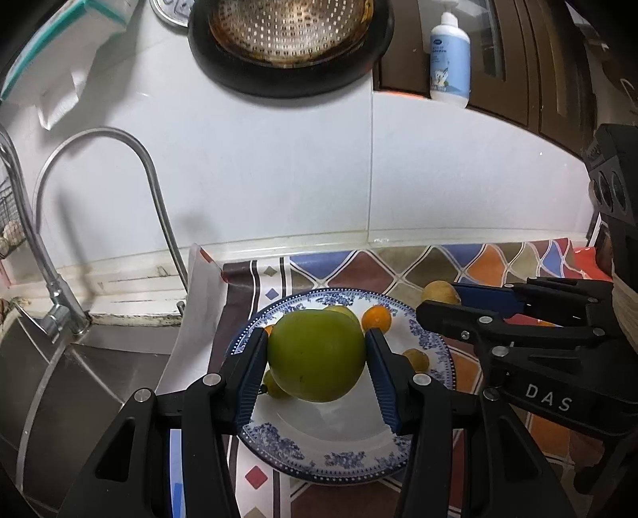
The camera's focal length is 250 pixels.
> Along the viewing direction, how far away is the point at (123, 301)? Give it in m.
0.313 m.
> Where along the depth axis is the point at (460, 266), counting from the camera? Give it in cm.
32.8 cm.
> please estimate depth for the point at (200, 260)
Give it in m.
0.258 m.
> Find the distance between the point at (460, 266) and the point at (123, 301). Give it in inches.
21.4 in.
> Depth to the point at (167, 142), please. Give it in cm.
23.1 cm.
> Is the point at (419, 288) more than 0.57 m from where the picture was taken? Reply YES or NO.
NO.
